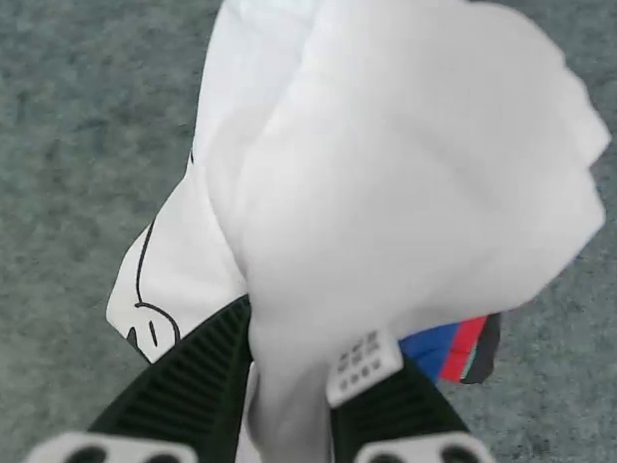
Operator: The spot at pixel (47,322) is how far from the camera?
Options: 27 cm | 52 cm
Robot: 27 cm
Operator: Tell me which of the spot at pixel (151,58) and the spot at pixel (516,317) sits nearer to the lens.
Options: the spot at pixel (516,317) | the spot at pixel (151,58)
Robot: the spot at pixel (151,58)
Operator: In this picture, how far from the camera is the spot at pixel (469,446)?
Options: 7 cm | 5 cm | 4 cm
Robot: 7 cm
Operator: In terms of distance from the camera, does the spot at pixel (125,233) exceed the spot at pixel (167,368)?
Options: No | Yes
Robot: Yes
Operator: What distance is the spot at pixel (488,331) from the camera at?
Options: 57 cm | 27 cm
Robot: 27 cm
